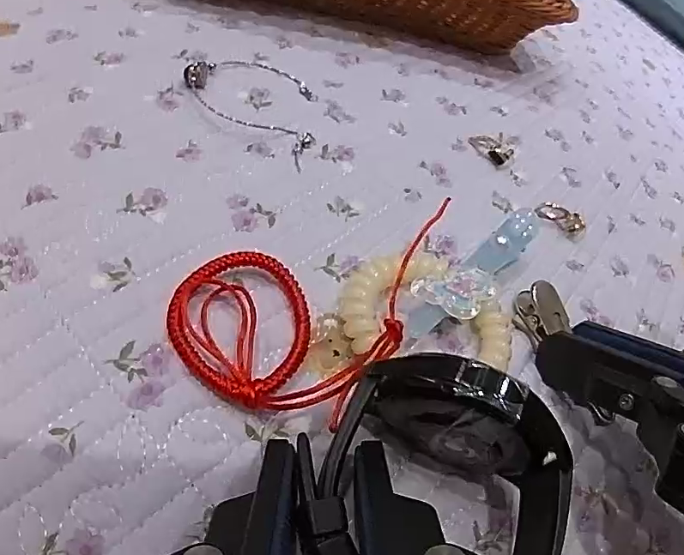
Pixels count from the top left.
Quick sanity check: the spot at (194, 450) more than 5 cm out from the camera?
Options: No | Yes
Yes
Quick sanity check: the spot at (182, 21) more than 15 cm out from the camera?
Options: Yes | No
Yes
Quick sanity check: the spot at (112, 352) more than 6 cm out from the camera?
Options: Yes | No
Yes
